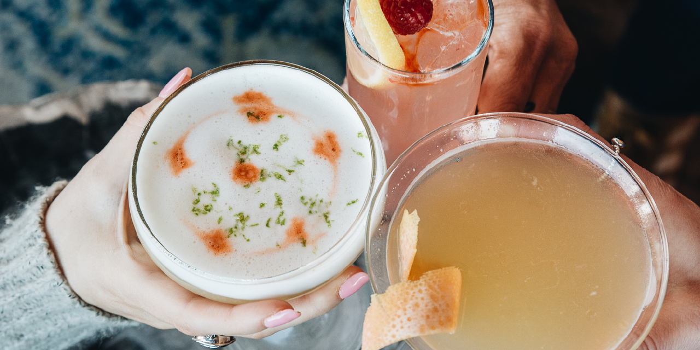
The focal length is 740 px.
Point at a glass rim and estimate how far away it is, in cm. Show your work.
Location: (291, 272)
Endpoints: (132, 187), (375, 164)
Size in the image = sqrt((375 - 132)^2 + (187 - 164)^2) = 244 px
Real size: about 8.9 cm
Distance from the camera = focal length * real size / size in the image = 740 * 8.9 / 244 = 27.0 cm
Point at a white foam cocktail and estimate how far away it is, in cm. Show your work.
Location: (255, 182)
Endpoints: (144, 245), (367, 120)
Size in the image = sqrt((367 - 144)^2 + (245 - 120)^2) = 256 px
Real size: about 9.8 cm
Distance from the camera = focal length * real size / size in the image = 740 * 9.8 / 256 = 28.3 cm
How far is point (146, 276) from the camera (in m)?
0.310
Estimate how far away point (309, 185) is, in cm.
27.9
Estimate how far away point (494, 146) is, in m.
0.287
